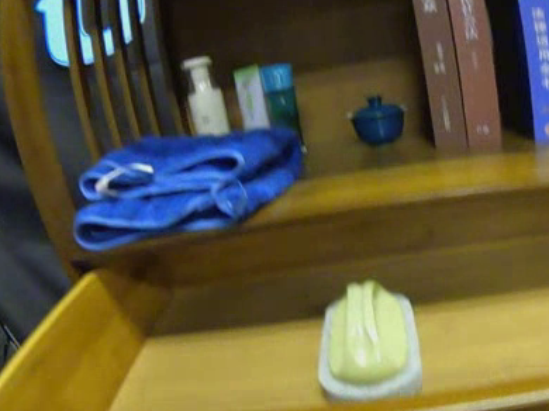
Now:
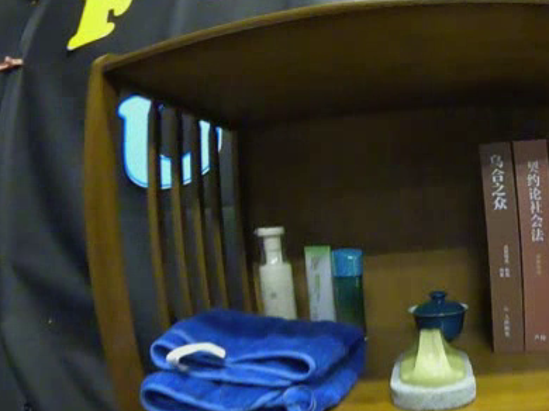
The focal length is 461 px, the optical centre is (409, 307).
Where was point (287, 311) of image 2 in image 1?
[220, 131]
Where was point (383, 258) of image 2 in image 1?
[316, 76]
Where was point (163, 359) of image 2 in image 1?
[92, 190]
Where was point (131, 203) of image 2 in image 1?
[55, 80]
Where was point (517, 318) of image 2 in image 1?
[456, 110]
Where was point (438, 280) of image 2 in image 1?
[374, 88]
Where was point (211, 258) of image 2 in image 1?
[142, 112]
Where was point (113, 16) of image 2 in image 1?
out of view
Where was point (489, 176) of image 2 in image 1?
out of view
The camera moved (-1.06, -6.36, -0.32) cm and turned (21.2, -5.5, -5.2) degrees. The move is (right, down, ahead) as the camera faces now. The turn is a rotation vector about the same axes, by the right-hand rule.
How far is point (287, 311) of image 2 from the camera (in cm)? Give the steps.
In image 1: (220, 131)
Lens distortion: too large to triangulate
Depth by eye ≈ 57.2 cm
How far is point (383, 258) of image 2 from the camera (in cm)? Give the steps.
In image 1: (316, 76)
Lens distortion: too large to triangulate
Depth by eye ≈ 66.3 cm
